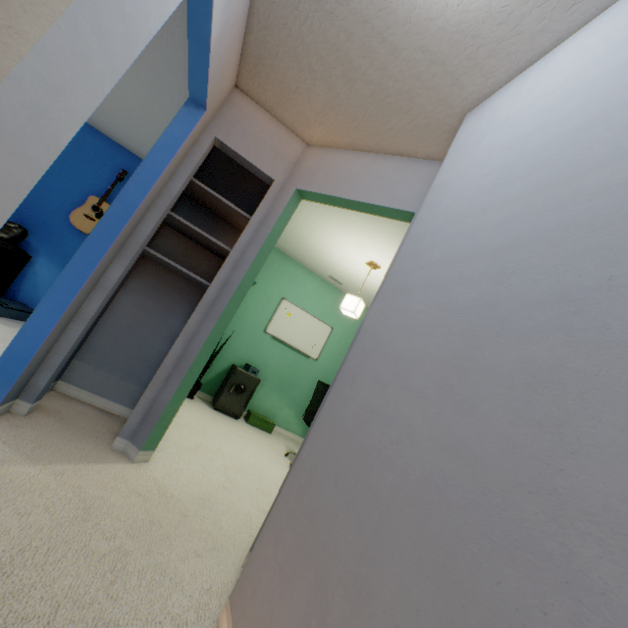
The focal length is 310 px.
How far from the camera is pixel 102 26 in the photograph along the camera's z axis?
0.84 m

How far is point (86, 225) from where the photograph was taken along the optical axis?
13.0 ft

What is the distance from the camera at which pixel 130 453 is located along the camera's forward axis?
1.94 meters

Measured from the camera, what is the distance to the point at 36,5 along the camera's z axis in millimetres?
695

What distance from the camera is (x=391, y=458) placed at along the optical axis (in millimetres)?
857

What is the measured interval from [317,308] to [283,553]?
167 inches

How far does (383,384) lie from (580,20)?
4.89ft

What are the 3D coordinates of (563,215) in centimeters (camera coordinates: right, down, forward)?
(63, -25, 79)

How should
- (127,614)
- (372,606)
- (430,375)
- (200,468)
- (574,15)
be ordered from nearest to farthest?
(372,606)
(430,375)
(127,614)
(574,15)
(200,468)

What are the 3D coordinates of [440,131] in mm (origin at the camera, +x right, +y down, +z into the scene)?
(722, -1043, 1799)

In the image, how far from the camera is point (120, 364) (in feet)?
8.13

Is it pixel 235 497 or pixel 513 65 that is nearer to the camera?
pixel 513 65

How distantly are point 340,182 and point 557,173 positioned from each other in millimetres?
1498

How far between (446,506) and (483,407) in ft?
0.73

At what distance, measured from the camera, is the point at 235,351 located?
470cm

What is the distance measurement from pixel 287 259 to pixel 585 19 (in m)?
4.14

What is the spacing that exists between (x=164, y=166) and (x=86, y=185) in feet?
10.1

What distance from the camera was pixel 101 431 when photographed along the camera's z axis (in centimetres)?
208

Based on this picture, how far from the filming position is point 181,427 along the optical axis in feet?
9.58

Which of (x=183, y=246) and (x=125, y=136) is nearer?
(x=183, y=246)

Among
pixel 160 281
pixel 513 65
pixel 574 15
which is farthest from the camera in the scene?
pixel 160 281

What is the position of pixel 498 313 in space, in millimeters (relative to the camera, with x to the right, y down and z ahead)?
(473, -1, 803)

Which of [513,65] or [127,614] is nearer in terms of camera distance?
[127,614]
